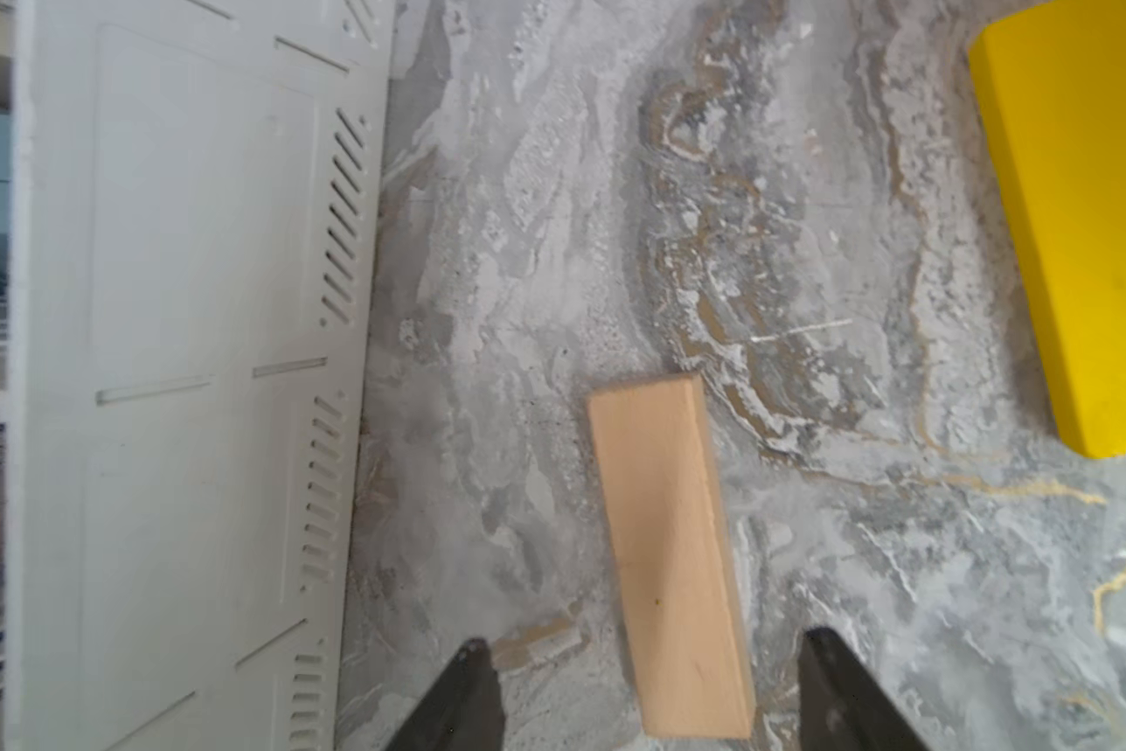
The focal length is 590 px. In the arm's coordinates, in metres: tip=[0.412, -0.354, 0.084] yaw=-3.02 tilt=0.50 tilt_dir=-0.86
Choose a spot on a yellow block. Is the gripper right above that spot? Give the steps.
Yellow block: at (1074, 104)
Going straight down, the gripper lands at: (716, 516)
Offset right in the picture ≈ 0.077 m
Offset up in the picture ≈ 0.091 m
Picture right, in the arm's axes = (cos(yaw), sin(yaw)) = (cos(-3.02), sin(-3.02)) = (-0.993, -0.121)
Picture up, in the arm's axes = (-sin(yaw), cos(yaw)) = (0.121, -0.993)
Move = offset right × picture right + offset up × picture up = 0.077 × (-0.993, -0.121) + 0.091 × (0.121, -0.993) = (-0.065, -0.100) m
Target = tip + move = (0.412, -0.354) + (-0.065, -0.100) = (0.347, -0.454) m
Length of the move = √((-0.065)² + (-0.100)²) = 0.119 m
Lined up (within 0.02 m)? 0.119 ≥ 0.02, so no
